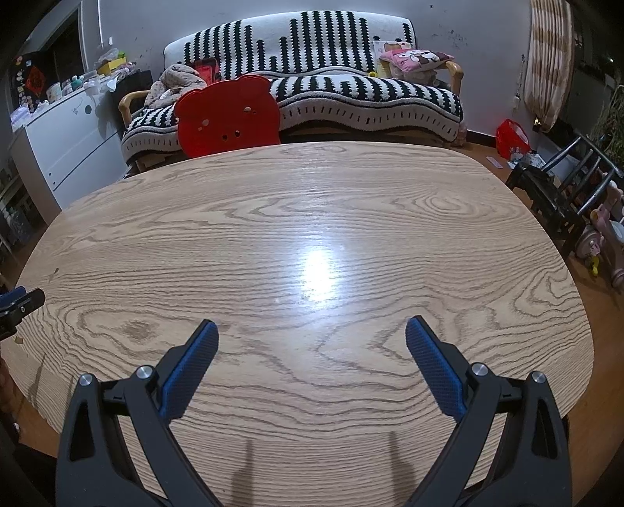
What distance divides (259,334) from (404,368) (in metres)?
0.124

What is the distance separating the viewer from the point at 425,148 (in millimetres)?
420

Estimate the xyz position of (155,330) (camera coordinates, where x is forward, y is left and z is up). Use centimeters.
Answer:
(19.2, 15.8, -7.5)

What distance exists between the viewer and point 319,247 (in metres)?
0.254

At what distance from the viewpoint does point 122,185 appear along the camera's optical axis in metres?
0.411

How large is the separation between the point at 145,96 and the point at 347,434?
1.613 metres

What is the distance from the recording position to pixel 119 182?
0.425 meters

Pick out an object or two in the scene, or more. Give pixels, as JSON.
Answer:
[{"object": "black chair", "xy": [562, 191]}, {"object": "red bag", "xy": [513, 138]}]

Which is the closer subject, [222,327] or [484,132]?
[222,327]

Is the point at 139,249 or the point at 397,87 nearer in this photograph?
the point at 139,249

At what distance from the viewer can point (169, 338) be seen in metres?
0.188

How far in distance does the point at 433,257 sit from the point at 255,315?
19.2 centimetres

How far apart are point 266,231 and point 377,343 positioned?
0.566 feet

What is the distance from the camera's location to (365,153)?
0.395 meters

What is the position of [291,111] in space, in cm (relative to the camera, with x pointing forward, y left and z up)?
(81.5, 8.7, 56.3)

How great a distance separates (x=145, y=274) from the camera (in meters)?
0.238

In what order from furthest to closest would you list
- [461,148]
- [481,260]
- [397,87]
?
[461,148]
[397,87]
[481,260]

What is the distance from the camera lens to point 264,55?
99.7 cm
